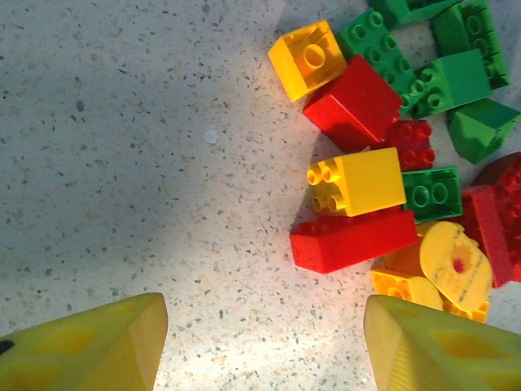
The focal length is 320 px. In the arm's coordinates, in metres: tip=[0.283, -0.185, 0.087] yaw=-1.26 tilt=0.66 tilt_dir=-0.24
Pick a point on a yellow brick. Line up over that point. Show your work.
Yellow brick: pixel (355, 183)
Going straight down, the gripper lands at: (209, 271)
Error right in the image: about 0.068 m
Error up in the image: about 0.045 m
Image right, in the arm's axes = (cos(yaw), sin(yaw)) = (cos(-1.26), sin(-1.26)) = (0.306, -0.952)
Image up, in the arm's axes = (-sin(yaw), cos(yaw)) = (0.952, 0.306)
Move = error right * image right + error up * image up = 0.068 * (0.306, -0.952) + 0.045 * (0.952, 0.306) = (0.064, -0.051) m
New position = tip + move = (0.283, -0.185) + (0.064, -0.051) = (0.347, -0.236) m
Length of the move = sqrt(0.064^2 + (-0.051)^2) = 0.082 m
Lined up to begin with (within 0.02 m)? 0.082 >= 0.02, so no
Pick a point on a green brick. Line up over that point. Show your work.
Green brick: pixel (433, 191)
Going straight down, the gripper lands at: (209, 271)
Error right in the image: about 0.139 m
Error up in the image: about 0.046 m
Image right, in the arm's axes = (cos(yaw), sin(yaw)) = (cos(-1.26), sin(-1.26)) = (0.306, -0.952)
Image up, in the arm's axes = (-sin(yaw), cos(yaw)) = (0.952, 0.306)
Move = error right * image right + error up * image up = 0.139 * (0.306, -0.952) + 0.046 * (0.952, 0.306) = (0.086, -0.118) m
New position = tip + move = (0.283, -0.185) + (0.086, -0.118) = (0.369, -0.303) m
Length of the move = sqrt(0.086^2 + (-0.118)^2) = 0.146 m
Lined up to begin with (within 0.02 m)? 0.146 >= 0.02, so no
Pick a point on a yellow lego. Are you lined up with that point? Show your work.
Yellow lego: pixel (306, 57)
Going straight down, the gripper lands at: (209, 271)
Error right in the image: about 0.046 m
Error up in the image: about 0.114 m
Image right, in the arm's axes = (cos(yaw), sin(yaw)) = (cos(-1.26), sin(-1.26)) = (0.306, -0.952)
Image up, in the arm's axes = (-sin(yaw), cos(yaw)) = (0.952, 0.306)
Move = error right * image right + error up * image up = 0.046 * (0.306, -0.952) + 0.114 * (0.952, 0.306) = (0.123, -0.009) m
New position = tip + move = (0.283, -0.185) + (0.123, -0.009) = (0.406, -0.194) m
Length of the move = sqrt(0.123^2 + (-0.009)^2) = 0.123 m
Lined up (within 0.02 m)? 0.123 >= 0.02, so no
